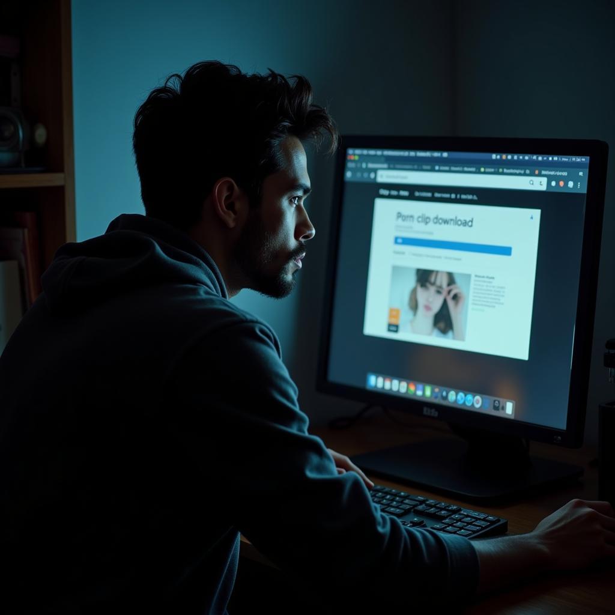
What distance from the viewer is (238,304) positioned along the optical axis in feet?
5.40

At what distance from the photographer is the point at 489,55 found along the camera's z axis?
5.89 ft

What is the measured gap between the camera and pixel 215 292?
1058 millimetres

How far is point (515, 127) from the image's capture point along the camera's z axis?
5.78ft

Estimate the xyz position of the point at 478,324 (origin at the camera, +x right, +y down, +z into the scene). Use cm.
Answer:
(29, 3, 140)

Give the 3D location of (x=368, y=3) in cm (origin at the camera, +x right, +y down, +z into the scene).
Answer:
(13, -65, 176)

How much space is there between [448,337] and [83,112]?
2.41 ft

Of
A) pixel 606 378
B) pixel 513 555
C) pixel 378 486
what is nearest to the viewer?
pixel 513 555

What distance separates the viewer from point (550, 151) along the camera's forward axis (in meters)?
1.33

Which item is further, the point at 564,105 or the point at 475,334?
the point at 564,105

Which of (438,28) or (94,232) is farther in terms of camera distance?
(438,28)

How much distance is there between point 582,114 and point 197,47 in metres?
0.77

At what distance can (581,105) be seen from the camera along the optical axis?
1.65 m

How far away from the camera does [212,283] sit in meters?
1.08

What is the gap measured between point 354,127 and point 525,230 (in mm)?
556

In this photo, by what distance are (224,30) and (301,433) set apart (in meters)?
0.96

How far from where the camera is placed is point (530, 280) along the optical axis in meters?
1.34

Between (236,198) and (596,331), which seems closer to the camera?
(236,198)

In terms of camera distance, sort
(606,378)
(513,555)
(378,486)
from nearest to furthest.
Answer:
(513,555)
(378,486)
(606,378)

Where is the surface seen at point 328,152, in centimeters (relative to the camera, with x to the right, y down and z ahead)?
(4, -27, 142)

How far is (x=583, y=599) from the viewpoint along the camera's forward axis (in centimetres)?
99

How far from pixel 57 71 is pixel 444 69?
0.95 meters

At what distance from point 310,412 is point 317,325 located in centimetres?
19
